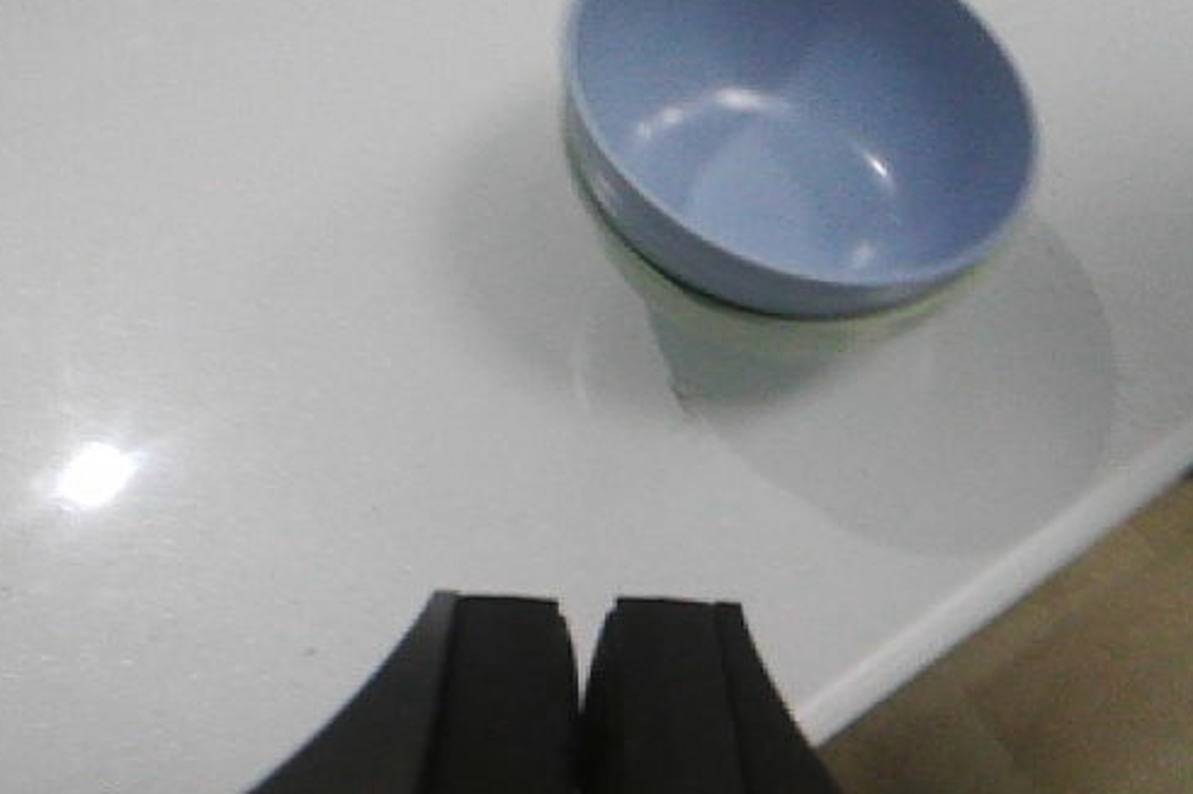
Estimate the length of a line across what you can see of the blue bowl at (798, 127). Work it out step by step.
Physical size ≈ 12.8 cm
Edges: (567, 115), (1031, 115)
Size in pixels = 1031 − 567 = 464 px
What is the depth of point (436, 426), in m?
0.354
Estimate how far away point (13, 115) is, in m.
0.405
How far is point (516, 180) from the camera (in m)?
0.394
